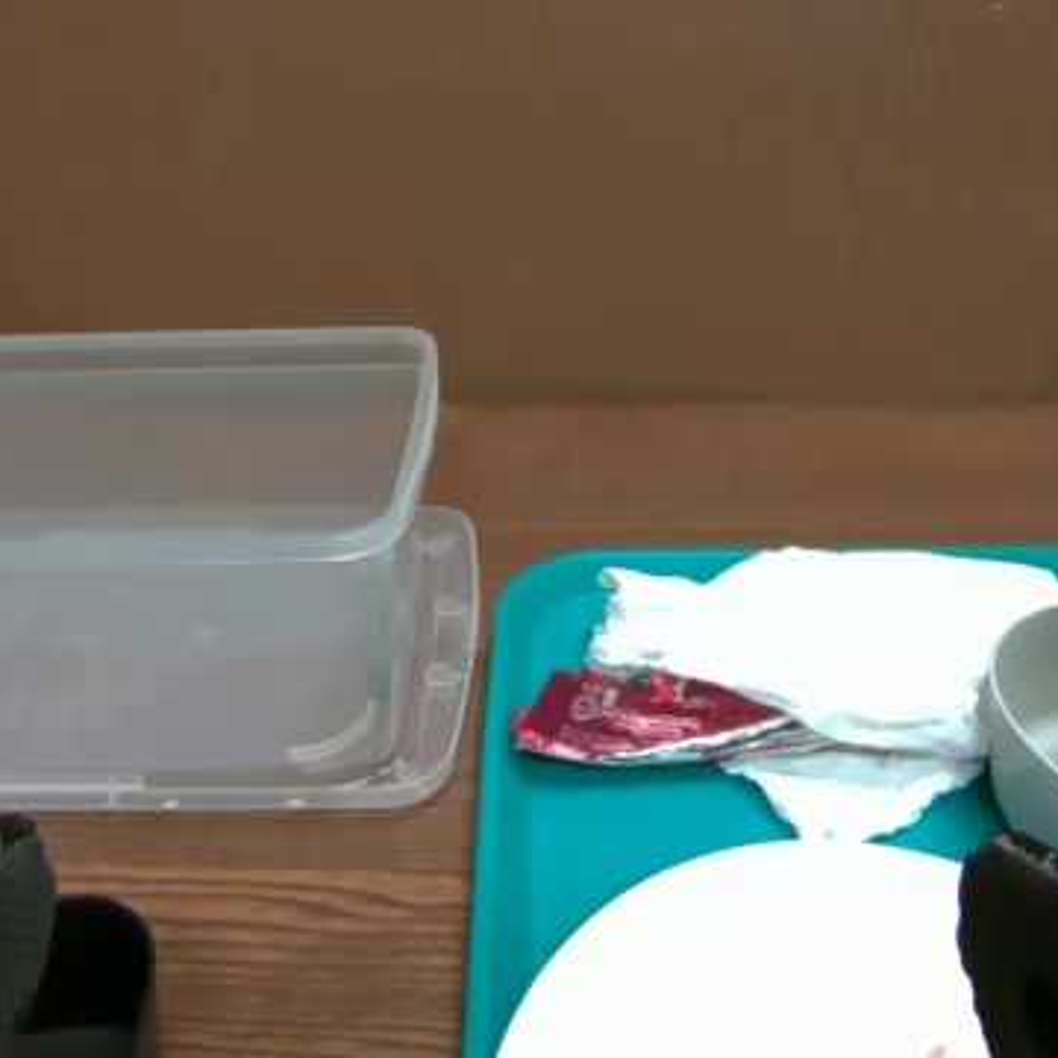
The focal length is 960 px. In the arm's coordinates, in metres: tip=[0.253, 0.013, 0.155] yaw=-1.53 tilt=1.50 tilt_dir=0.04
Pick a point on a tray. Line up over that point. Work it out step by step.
Tray: pixel (583, 827)
Going straight down, the gripper lands: below the image
Gap right in the image ≈ 0.022 m
Gap up in the image ≈ 0.152 m
Image right, in the arm's axes = (cos(yaw), sin(yaw)) = (cos(-1.53), sin(-1.53)) = (0.041, -0.999)
Image up, in the arm's axes = (-sin(yaw), cos(yaw)) = (0.999, 0.041)
Move = gap right × image right + gap up × image up = 0.022 × (0.041, -0.999) + 0.152 × (0.999, 0.041) = (0.153, -0.016) m
Goal = tip + move = (0.253, 0.013) + (0.153, -0.016) = (0.406, -0.003) m
Length of the move = √(0.153² + (-0.016)²) = 0.154 m
Lined up already (within 0.02 m)? 0.154 ≥ 0.02, so no
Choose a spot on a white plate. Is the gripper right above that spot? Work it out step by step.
White plate: pixel (774, 953)
Going straight down, the gripper lands: below the image
Gap right in the image ≈ 0.071 m
Gap up in the image ≈ 0.101 m
Image right, in the arm's axes = (cos(yaw), sin(yaw)) = (cos(-1.53), sin(-1.53)) = (0.041, -0.999)
Image up, in the arm's axes = (-sin(yaw), cos(yaw)) = (0.999, 0.041)
Move = gap right × image right + gap up × image up = 0.071 × (0.041, -0.999) + 0.101 × (0.999, 0.041) = (0.104, -0.067) m
Goal = tip + move = (0.253, 0.013) + (0.104, -0.067) = (0.357, -0.054) m
Length of the move = √(0.104² + (-0.067)²) = 0.124 m
Lined up (within 0.02 m)? 0.124 ≥ 0.02, so no
